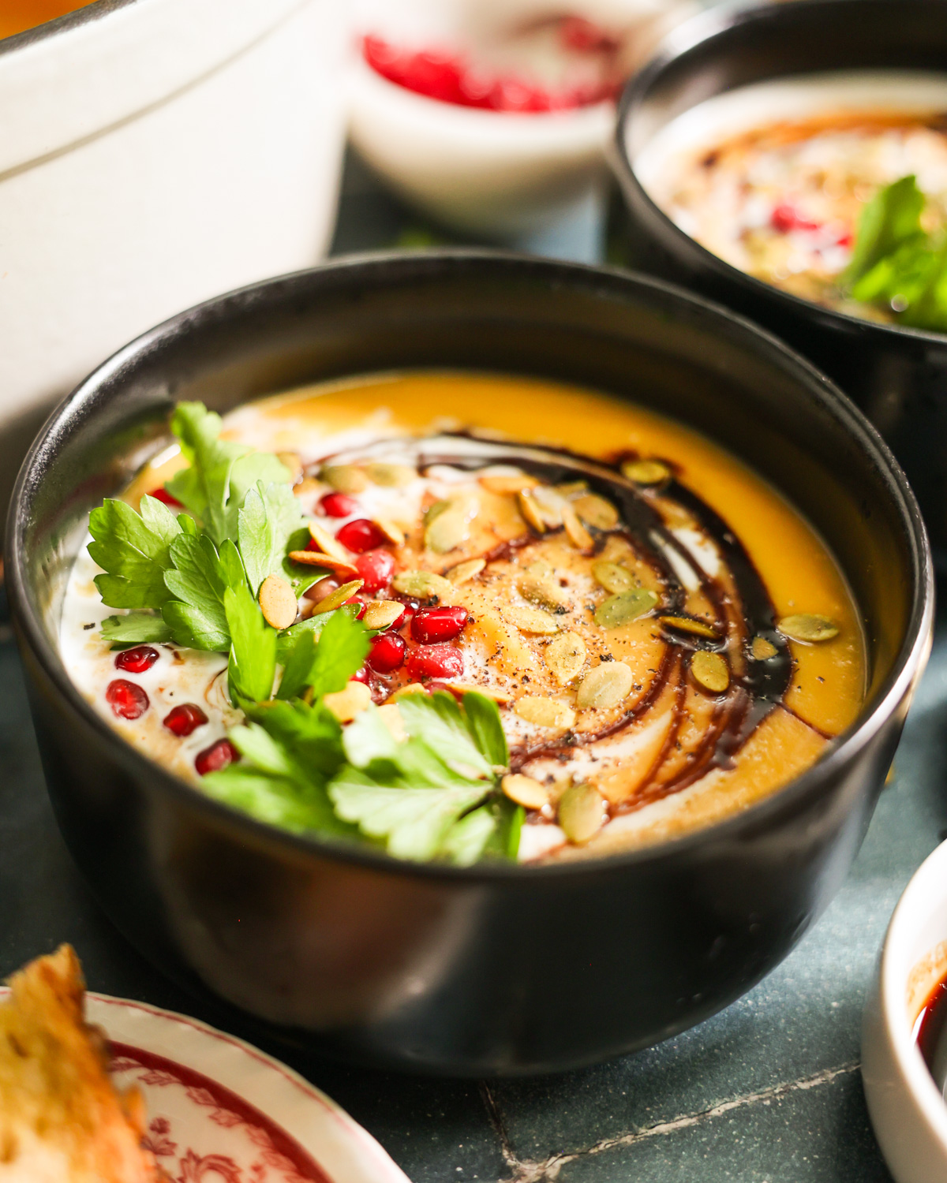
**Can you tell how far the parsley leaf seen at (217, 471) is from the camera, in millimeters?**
The estimated depth of the parsley leaf seen at (217, 471) from the camera is 315 mm.

